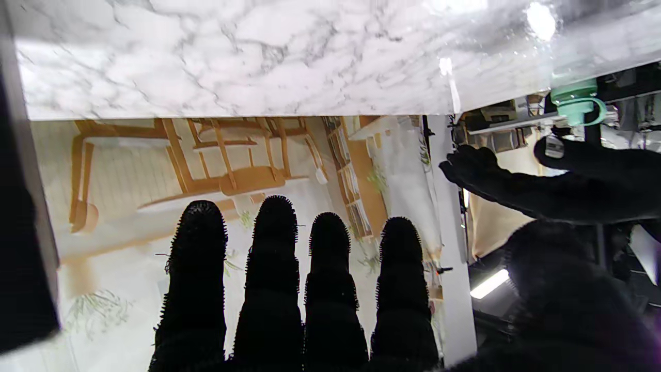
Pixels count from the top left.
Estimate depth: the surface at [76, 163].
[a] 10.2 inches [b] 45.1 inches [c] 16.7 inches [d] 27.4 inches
c

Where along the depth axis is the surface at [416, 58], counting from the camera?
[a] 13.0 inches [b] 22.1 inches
a

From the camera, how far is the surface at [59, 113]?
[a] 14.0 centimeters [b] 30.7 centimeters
b

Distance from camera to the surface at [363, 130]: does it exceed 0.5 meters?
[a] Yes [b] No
a

